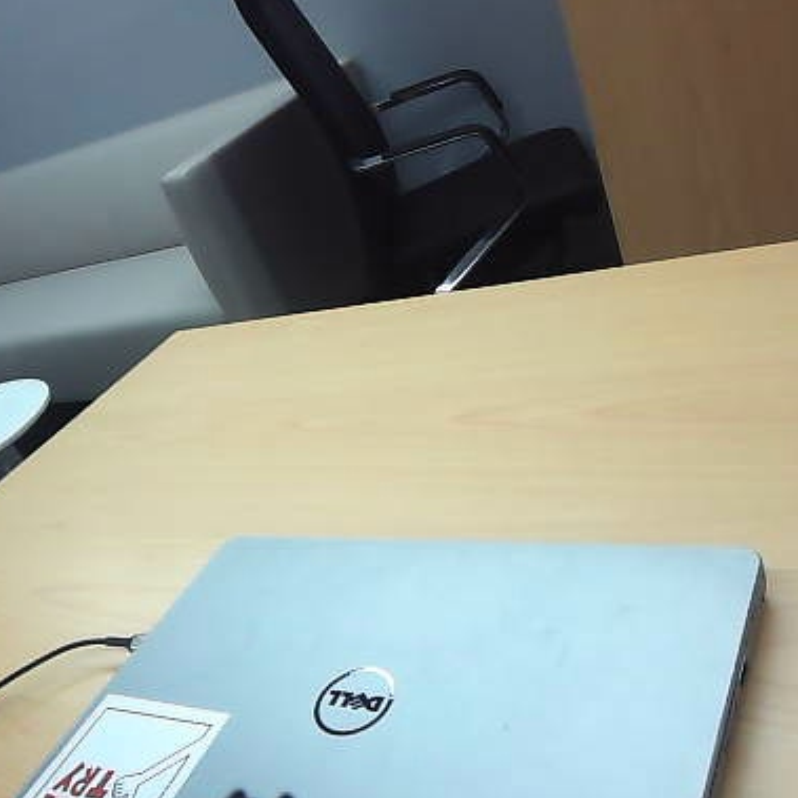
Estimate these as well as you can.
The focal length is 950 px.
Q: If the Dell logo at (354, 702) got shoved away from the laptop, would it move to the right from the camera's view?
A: no
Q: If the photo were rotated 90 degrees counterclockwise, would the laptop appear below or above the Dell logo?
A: above
